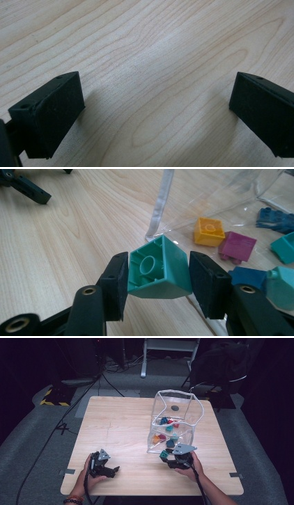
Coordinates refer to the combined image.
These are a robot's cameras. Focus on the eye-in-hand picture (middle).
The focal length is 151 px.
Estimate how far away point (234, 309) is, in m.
0.066
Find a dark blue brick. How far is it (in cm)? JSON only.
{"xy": [248, 277], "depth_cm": 15.2}
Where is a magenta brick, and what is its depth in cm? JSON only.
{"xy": [237, 247], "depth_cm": 18.1}
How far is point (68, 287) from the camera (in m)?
0.159
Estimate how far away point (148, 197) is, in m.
0.260
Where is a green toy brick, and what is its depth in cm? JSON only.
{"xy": [159, 269], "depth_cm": 9.5}
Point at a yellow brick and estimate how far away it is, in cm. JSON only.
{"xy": [208, 232], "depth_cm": 19.0}
